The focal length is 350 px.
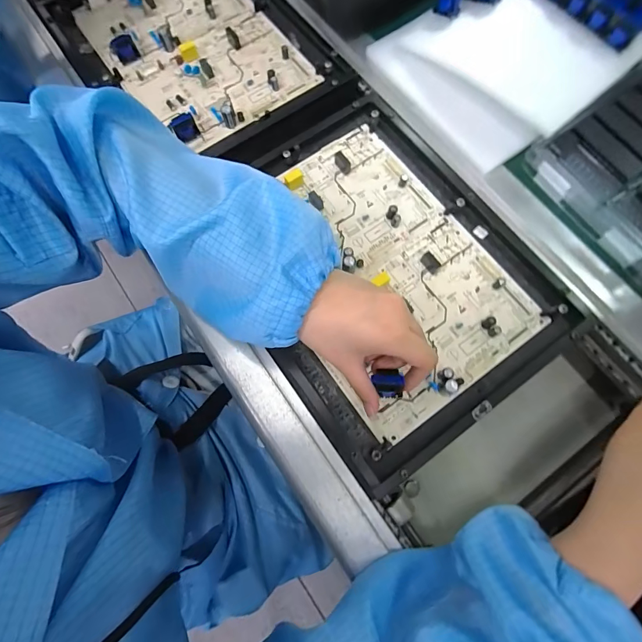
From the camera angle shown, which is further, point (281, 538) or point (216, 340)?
point (281, 538)

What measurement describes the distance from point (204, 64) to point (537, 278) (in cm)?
44.9

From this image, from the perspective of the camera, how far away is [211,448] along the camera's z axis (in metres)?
0.43

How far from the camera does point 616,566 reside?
211 mm

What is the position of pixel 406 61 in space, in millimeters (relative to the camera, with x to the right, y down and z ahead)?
(96, -292, 399)

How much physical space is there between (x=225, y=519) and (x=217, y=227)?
32.7 centimetres

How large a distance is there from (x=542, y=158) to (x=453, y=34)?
171 mm

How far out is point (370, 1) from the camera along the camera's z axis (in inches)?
16.97

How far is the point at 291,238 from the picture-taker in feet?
0.76

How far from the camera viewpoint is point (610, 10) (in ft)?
1.09

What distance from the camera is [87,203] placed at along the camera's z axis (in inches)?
9.43

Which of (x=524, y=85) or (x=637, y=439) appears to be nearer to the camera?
(x=637, y=439)

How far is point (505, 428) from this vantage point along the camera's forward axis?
16.26 inches

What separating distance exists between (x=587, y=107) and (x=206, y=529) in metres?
0.57

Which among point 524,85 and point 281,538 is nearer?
point 524,85

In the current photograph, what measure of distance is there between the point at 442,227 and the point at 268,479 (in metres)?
0.37

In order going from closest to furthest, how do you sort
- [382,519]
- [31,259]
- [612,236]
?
[31,259] → [382,519] → [612,236]

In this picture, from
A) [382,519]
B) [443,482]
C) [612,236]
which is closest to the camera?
[382,519]

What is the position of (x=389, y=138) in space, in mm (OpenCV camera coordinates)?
(77, -206, 400)

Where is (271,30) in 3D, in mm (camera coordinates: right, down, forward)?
(-62, -366, 447)

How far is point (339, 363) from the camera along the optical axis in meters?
0.27

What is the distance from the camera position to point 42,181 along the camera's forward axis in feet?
0.77

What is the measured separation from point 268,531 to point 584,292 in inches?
17.18
